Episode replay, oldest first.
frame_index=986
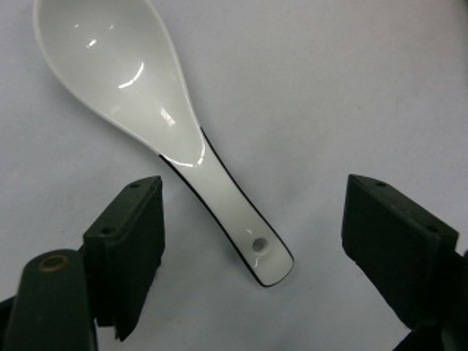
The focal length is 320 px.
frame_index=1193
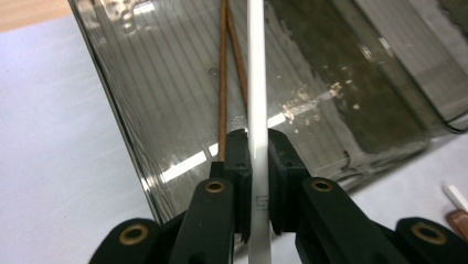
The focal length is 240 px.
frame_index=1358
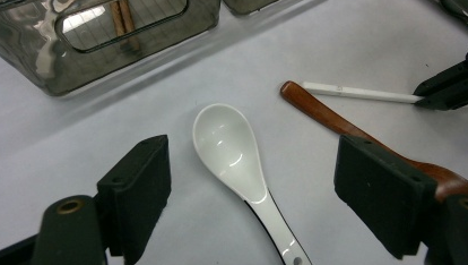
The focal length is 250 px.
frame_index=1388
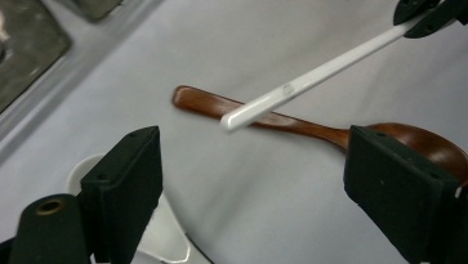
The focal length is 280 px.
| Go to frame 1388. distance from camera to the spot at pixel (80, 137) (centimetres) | 17.4 |
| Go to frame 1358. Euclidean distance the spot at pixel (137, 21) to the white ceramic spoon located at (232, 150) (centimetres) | 13.7 |
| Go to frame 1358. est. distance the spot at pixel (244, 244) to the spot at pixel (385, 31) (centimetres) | 24.2 |
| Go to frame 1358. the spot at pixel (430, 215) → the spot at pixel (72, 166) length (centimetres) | 19.0 |
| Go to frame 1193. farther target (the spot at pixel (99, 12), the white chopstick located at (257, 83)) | spot at pixel (99, 12) |
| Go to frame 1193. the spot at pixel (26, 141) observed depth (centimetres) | 18.4 |
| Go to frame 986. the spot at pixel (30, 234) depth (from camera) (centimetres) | 11.7 |
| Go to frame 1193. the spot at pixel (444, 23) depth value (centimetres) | 25.6 |
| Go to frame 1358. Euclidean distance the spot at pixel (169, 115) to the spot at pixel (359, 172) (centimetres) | 14.0 |
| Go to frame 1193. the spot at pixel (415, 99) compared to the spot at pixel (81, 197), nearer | spot at pixel (415, 99) |
